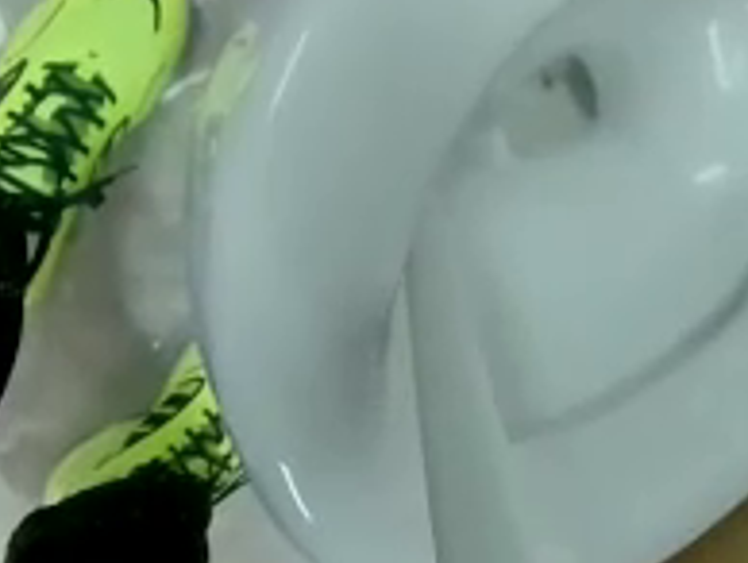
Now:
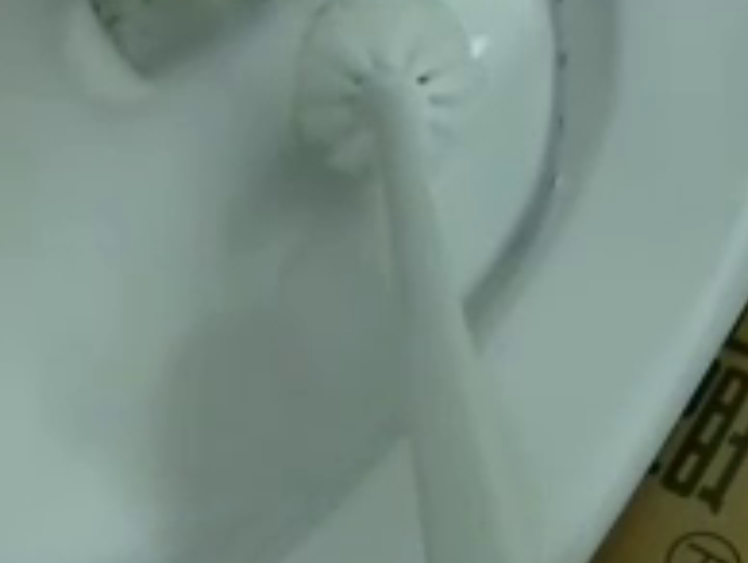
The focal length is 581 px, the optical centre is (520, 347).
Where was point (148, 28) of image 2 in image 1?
[517, 128]
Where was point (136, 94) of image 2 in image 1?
[509, 165]
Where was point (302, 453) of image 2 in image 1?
[587, 388]
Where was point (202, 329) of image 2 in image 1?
[531, 309]
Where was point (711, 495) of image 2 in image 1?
out of view
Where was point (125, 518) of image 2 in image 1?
hidden
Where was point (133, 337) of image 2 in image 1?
[492, 300]
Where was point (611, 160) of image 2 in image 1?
out of view
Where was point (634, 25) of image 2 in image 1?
out of view
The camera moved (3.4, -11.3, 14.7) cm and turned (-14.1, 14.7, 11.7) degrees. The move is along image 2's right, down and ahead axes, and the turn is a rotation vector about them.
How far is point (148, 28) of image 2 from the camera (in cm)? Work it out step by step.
In image 1: (517, 128)
Lens distortion: too large to triangulate
Depth by eye ≈ 26.5 cm
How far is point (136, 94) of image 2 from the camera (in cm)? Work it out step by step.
In image 1: (509, 165)
Lens distortion: too large to triangulate
Depth by eye ≈ 25.7 cm
